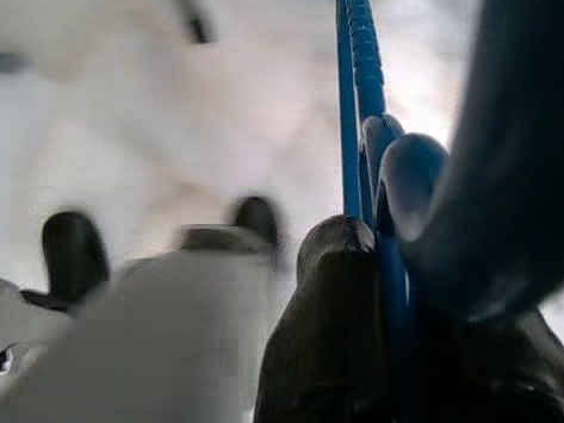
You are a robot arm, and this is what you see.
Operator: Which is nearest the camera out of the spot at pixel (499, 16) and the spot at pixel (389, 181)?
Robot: spot at pixel (499, 16)
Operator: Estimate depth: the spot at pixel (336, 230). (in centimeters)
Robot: 8.5
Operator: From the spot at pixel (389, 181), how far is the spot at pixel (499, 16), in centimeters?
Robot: 3.1
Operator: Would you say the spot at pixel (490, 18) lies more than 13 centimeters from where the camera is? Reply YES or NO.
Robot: NO
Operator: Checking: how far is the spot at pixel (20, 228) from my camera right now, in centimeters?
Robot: 63.0
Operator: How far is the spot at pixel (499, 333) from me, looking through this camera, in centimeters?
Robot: 6.9
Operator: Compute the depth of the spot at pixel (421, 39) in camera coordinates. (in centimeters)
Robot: 56.2
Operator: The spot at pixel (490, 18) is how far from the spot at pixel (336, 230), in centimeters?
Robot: 4.2
